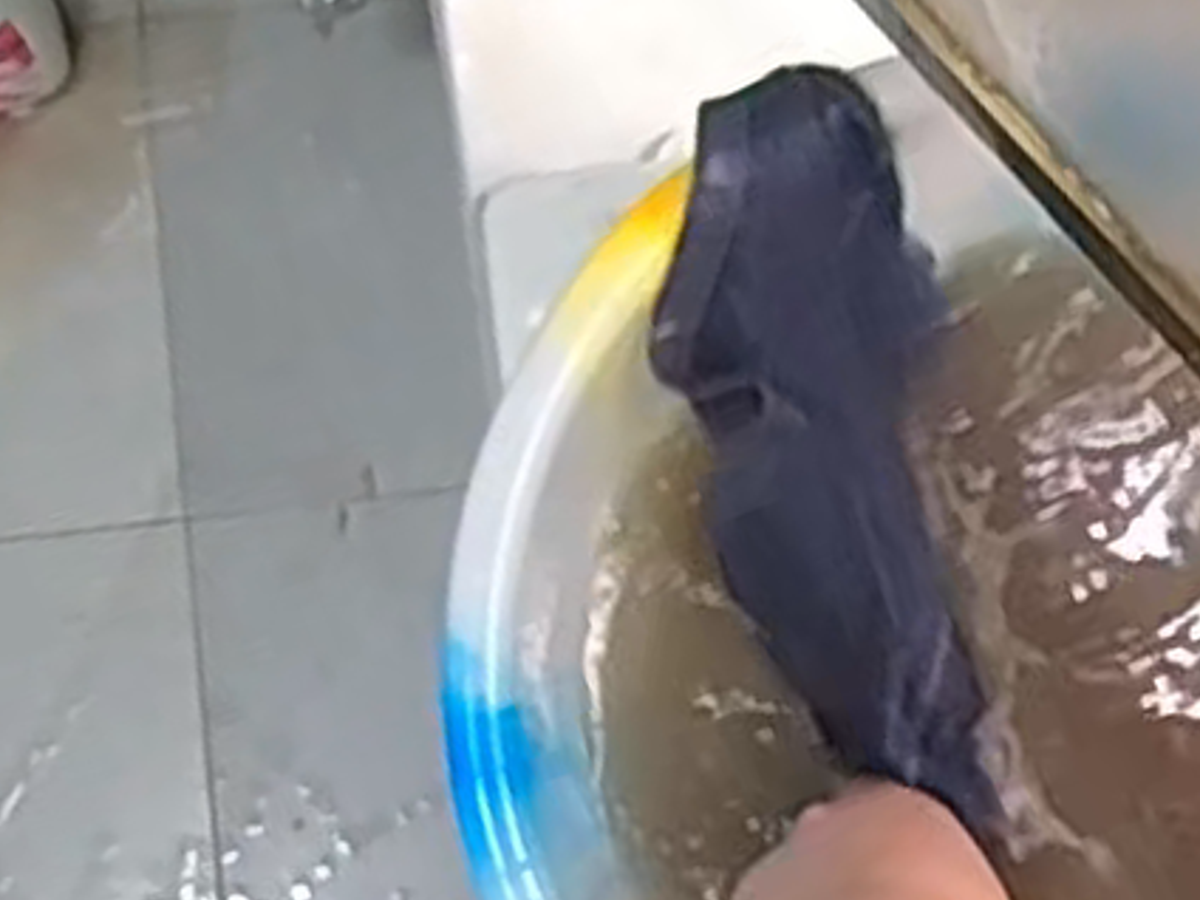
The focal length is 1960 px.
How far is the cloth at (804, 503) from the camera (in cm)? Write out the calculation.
Edge pixels: (780, 69), (852, 773)
True size ~ 21.6 cm
Size in pixels = sqrt((852 - 780)**2 + (773 - 69)**2) = 708 px
Distance from the camera = focal length * true size / size in pixels = 1960 * 21.6 / 708 = 59.8 cm
